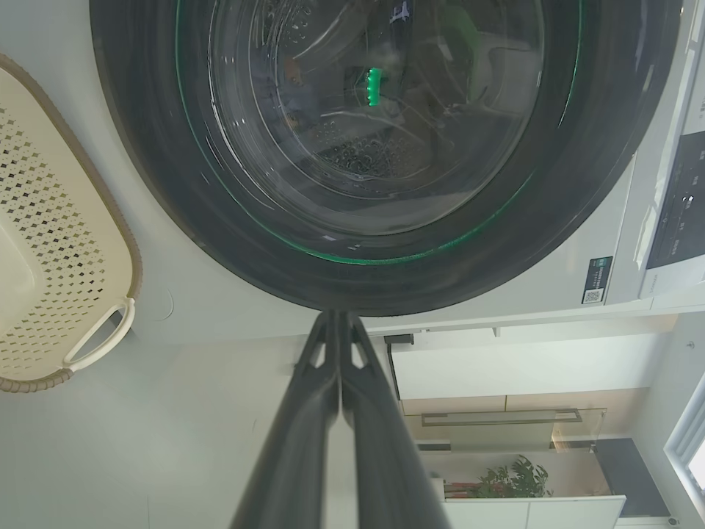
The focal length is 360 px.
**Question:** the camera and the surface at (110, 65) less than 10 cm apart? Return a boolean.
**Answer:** False

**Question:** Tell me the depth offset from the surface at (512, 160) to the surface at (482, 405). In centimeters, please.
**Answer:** Around 323.1 cm

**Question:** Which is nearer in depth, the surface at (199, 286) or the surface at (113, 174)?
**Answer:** The surface at (113, 174)

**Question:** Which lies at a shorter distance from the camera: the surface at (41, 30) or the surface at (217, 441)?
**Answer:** The surface at (41, 30)

